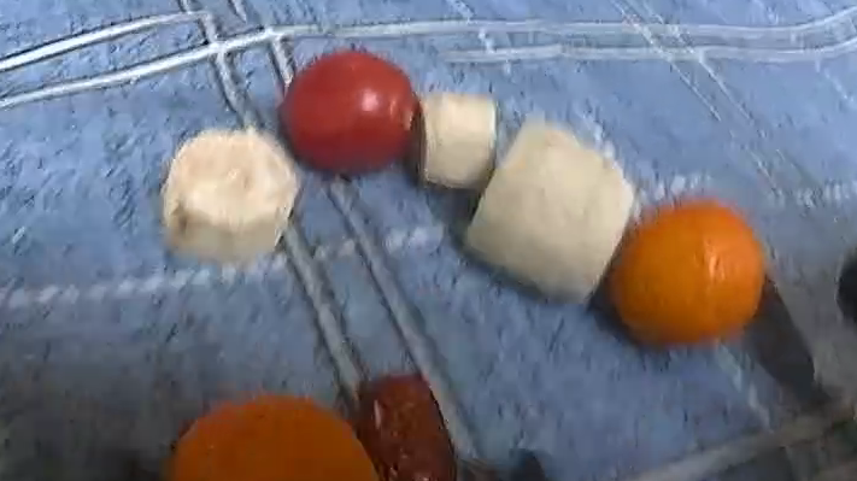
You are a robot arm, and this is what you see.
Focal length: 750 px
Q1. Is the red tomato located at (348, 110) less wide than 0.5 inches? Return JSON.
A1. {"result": false}

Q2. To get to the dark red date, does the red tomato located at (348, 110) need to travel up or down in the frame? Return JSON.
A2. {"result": "down"}

